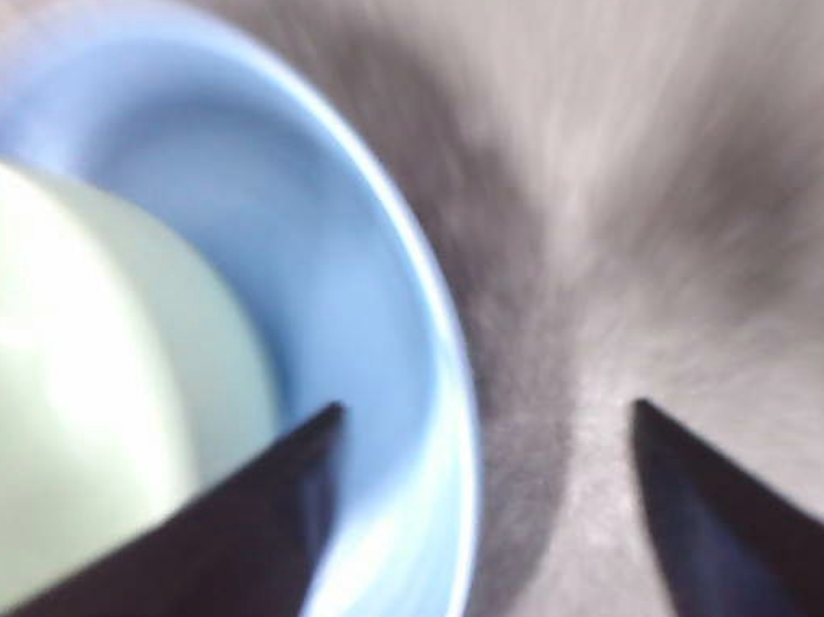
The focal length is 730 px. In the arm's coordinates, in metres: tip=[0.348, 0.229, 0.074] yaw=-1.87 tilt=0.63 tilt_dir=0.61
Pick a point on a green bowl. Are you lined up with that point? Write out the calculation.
Green bowl: pixel (102, 399)
Going straight down, the gripper lands at: (581, 386)
Gap right in the image ≈ -0.107 m
Gap up in the image ≈ -0.008 m
Image right, in the arm's axes = (cos(yaw), sin(yaw)) = (cos(-1.87), sin(-1.87)) = (-0.295, -0.956)
Image up, in the arm's axes = (-sin(yaw), cos(yaw)) = (0.956, -0.295)
Move = gap right * image right + gap up * image up = -0.107 * (-0.295, -0.956) + (-0.008) * (0.956, -0.295) = (0.024, 0.105) m
Target = tip + move = (0.348, 0.229) + (0.024, 0.105) = (0.372, 0.334) m
Distance to move = sqrt(0.024^2 + 0.105^2) = 0.108 m
Lined up (within 0.02 m)? 0.108 >= 0.02, so no
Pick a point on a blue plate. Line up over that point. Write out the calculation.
Blue plate: pixel (416, 333)
Going straight down, the gripper lands at: (581, 386)
Gap right in the image ≈ -0.035 m
Gap up in the image ≈ 0.010 m
Image right, in the arm's axes = (cos(yaw), sin(yaw)) = (cos(-1.87), sin(-1.87)) = (-0.295, -0.956)
Image up, in the arm's axes = (-sin(yaw), cos(yaw)) = (0.956, -0.295)
Move = gap right * image right + gap up * image up = -0.035 * (-0.295, -0.956) + 0.010 * (0.956, -0.295) = (0.020, 0.031) m
Target = tip + move = (0.348, 0.229) + (0.020, 0.031) = (0.368, 0.260) m
Distance to move = sqrt(0.020^2 + 0.031^2) = 0.037 m
Lined up before the move (within 0.02 m)? 0.037 >= 0.02, so no
